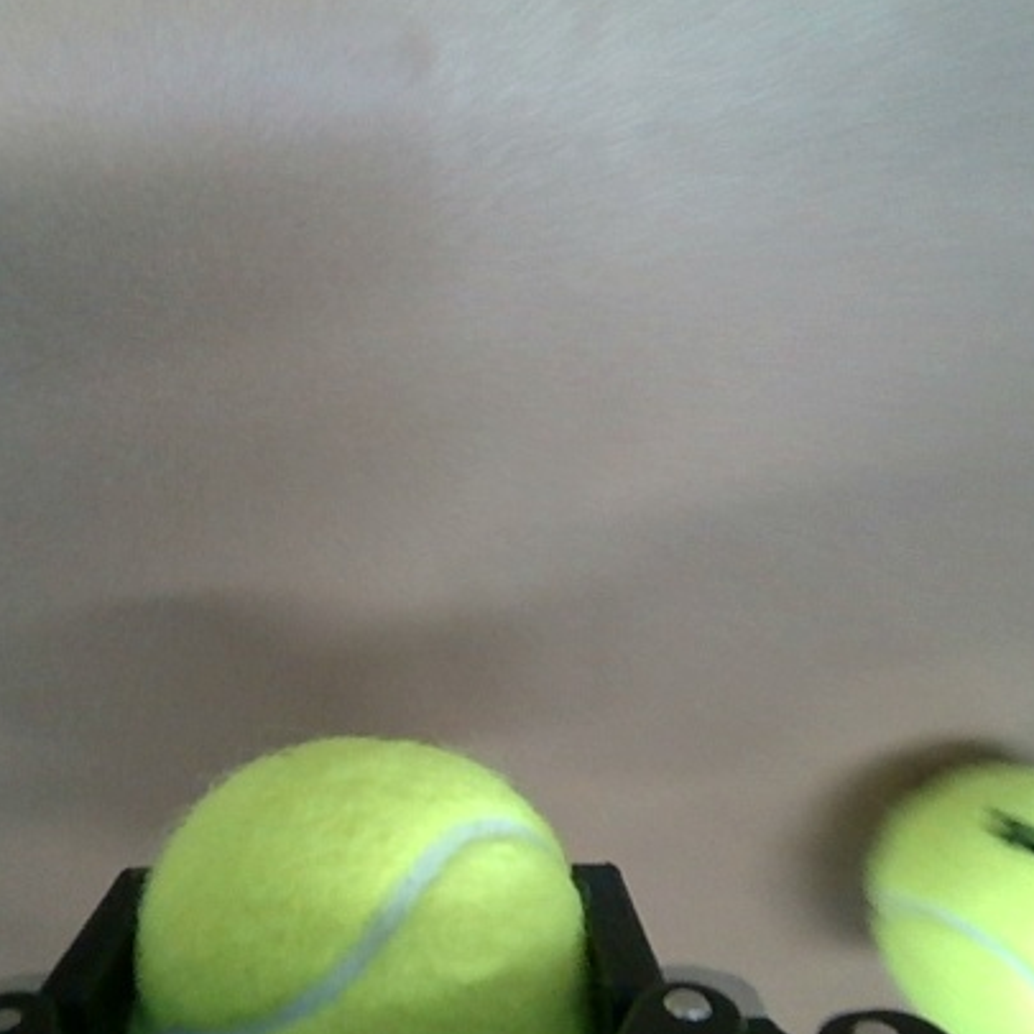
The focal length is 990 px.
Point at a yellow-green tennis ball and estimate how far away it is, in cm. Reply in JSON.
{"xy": [363, 938], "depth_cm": 11.1}
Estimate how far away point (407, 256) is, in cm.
19.4
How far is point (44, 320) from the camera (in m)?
0.19
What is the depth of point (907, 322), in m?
0.20
